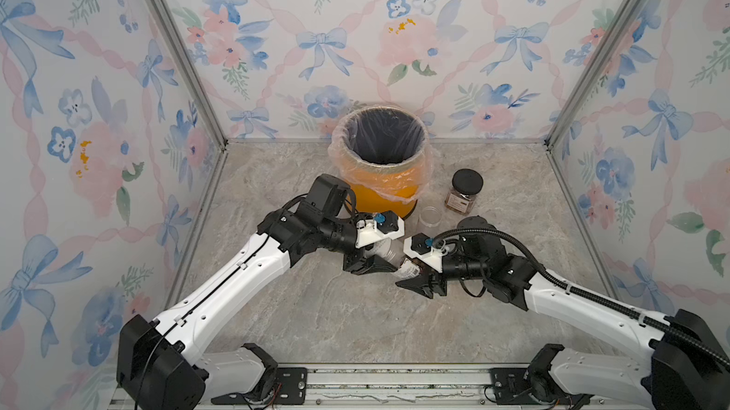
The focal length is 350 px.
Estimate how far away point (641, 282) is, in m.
0.865
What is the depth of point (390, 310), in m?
0.866
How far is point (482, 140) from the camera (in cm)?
126.9
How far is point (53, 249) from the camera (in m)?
0.587
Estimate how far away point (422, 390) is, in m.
0.763
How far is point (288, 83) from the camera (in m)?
1.096
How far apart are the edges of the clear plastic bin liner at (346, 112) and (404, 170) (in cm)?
23.7
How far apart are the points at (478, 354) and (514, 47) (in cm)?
82.8
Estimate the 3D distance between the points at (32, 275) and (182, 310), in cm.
32.5
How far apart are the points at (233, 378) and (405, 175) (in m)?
0.532
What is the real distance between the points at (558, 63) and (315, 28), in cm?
72.7
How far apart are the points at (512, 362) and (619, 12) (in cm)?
92.3
